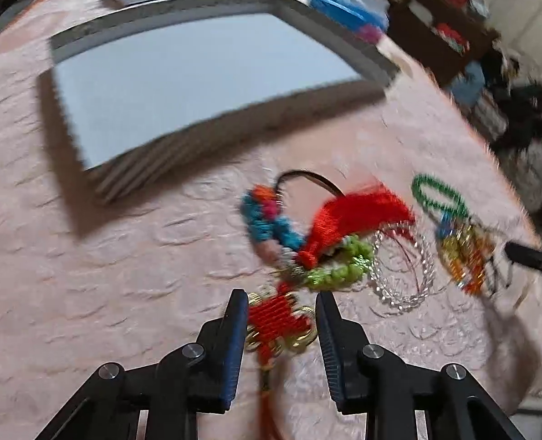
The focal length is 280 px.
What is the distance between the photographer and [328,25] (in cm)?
31.4

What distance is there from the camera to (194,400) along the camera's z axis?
0.204 feet

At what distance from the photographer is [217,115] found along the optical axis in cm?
15.7

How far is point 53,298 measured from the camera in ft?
0.39

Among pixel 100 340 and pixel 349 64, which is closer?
pixel 100 340

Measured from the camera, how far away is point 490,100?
1.77m

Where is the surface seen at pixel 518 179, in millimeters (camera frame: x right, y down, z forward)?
(2015, -370, 1613)

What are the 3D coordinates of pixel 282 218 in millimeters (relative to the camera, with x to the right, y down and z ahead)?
(7, -1, 174)

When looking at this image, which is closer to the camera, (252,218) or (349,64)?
(252,218)

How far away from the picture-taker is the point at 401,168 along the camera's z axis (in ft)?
0.78

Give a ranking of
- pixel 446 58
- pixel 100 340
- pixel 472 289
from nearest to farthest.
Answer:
pixel 100 340
pixel 472 289
pixel 446 58

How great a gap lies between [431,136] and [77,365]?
38.9cm

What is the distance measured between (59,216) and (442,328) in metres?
0.28

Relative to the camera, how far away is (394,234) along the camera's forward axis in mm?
199

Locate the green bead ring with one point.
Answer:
(335,270)

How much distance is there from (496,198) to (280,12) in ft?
1.32

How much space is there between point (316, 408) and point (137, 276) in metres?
0.12

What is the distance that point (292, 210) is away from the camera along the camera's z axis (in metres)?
0.18
